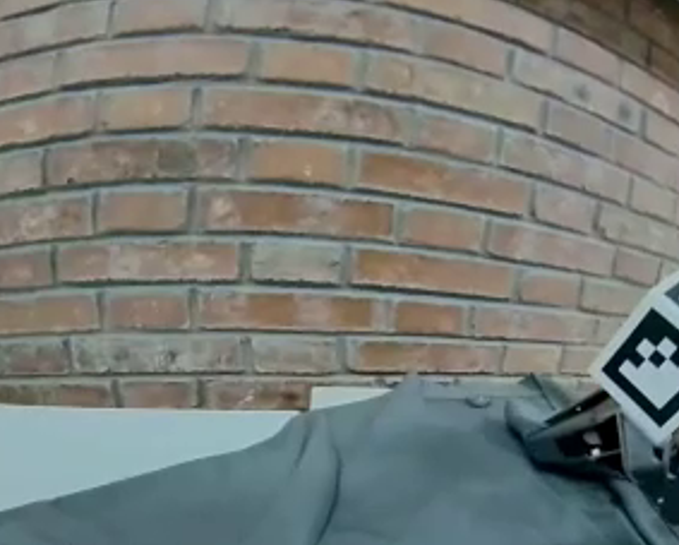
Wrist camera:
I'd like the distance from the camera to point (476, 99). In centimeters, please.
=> By my estimate, point (476, 99) is 44.6cm from the camera.
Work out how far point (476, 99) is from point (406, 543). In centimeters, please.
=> The Euclidean distance from point (476, 99) to point (406, 543) measures 49.2cm.
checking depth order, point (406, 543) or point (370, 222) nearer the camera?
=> Of point (406, 543) and point (370, 222), the camera is closer to point (406, 543).
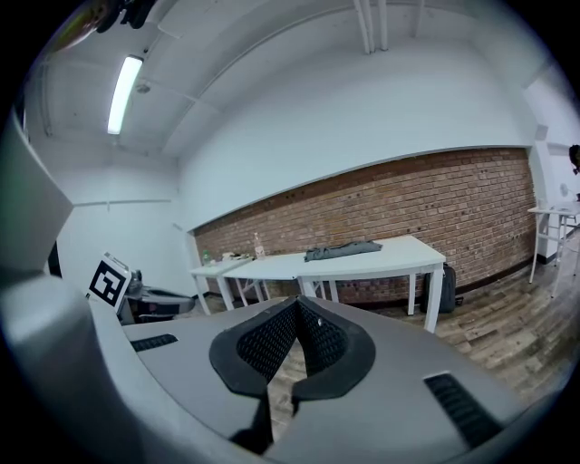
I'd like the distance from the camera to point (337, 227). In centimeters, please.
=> By my estimate, point (337, 227) is 130.7cm from the camera.
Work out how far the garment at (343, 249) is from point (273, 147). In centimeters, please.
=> The Euclidean distance from the garment at (343, 249) to point (273, 147) measures 125.4cm.
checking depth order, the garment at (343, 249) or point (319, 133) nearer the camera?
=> Of the garment at (343, 249) and point (319, 133), the camera is closer to the garment at (343, 249).
